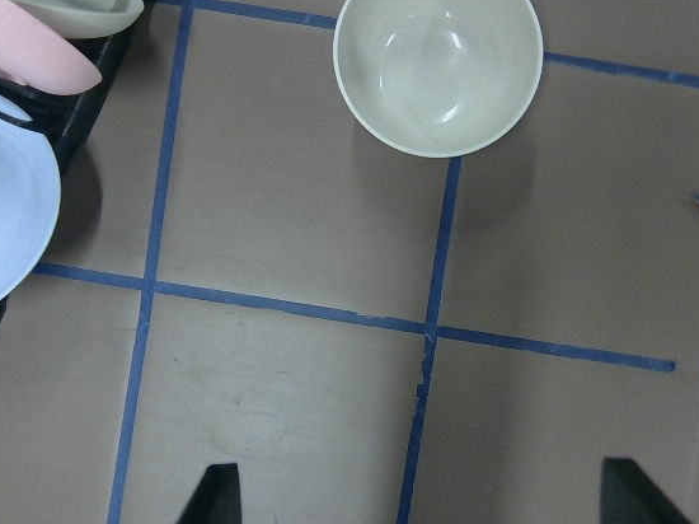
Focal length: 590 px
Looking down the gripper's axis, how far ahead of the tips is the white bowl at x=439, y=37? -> Looks like 13.6 in.
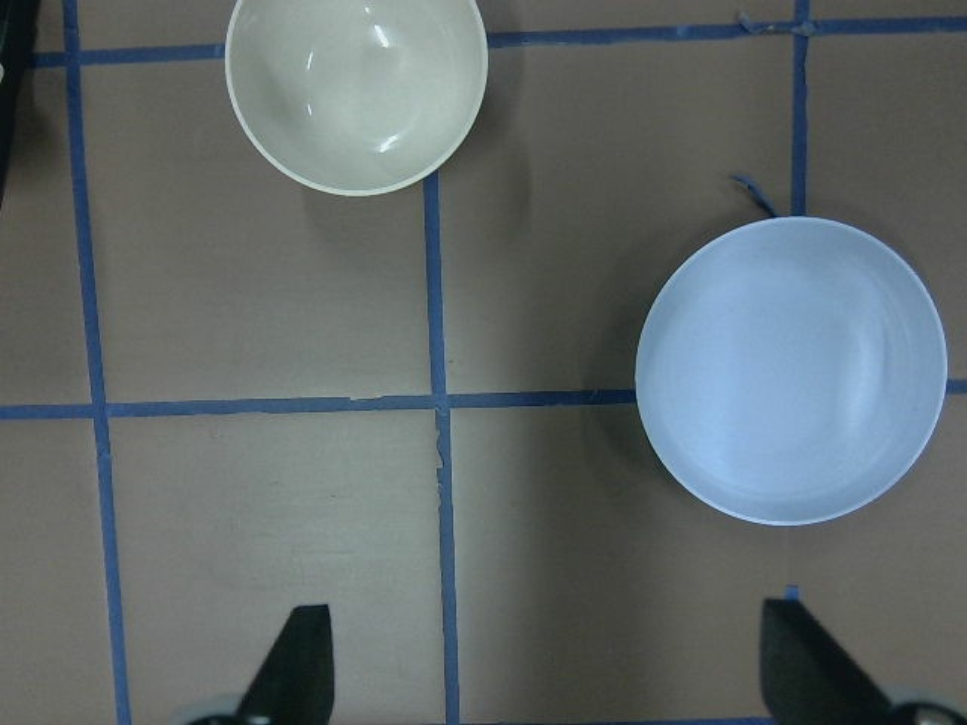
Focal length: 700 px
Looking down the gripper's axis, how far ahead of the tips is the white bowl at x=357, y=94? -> Looks like 12.8 in.
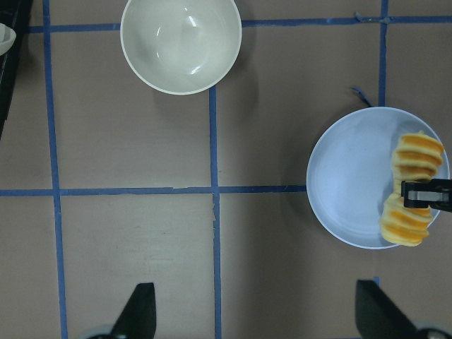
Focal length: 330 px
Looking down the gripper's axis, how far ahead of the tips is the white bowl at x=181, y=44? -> Looks like 12.9 in.
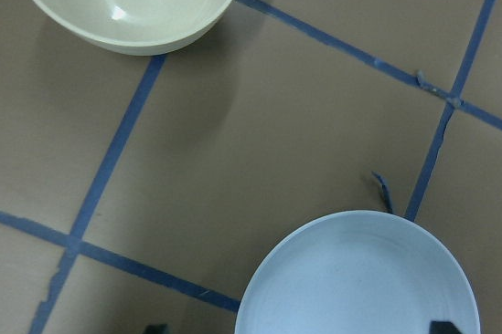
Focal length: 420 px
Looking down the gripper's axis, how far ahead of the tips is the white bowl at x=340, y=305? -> Looks like 7.2 in.
